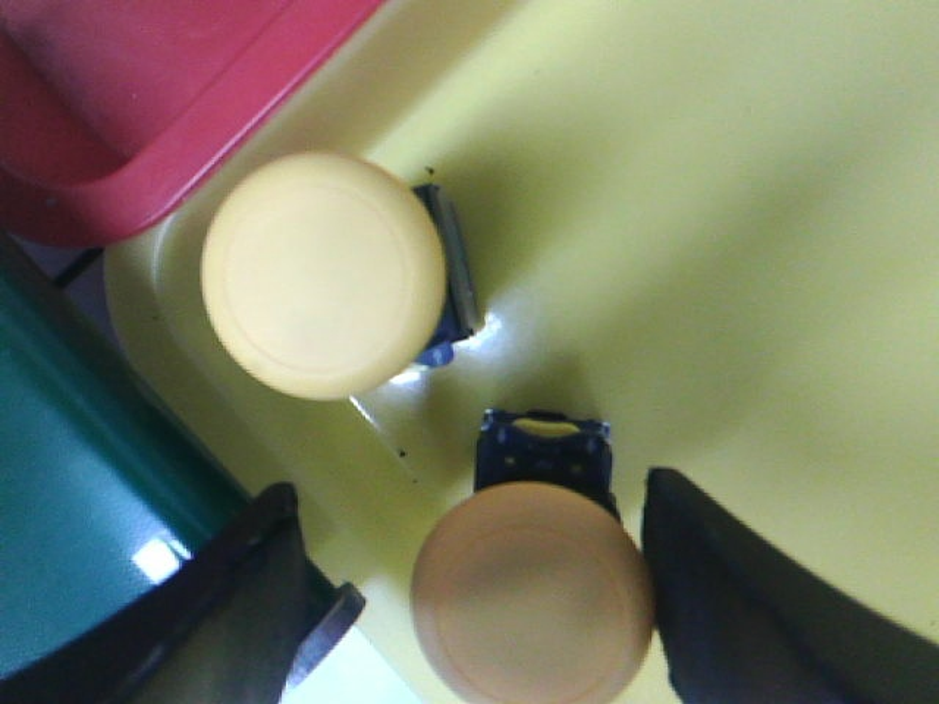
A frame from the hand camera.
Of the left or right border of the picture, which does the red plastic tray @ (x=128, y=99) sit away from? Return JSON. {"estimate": "right"}
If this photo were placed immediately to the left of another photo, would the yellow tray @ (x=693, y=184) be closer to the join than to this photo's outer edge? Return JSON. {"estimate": "yes"}
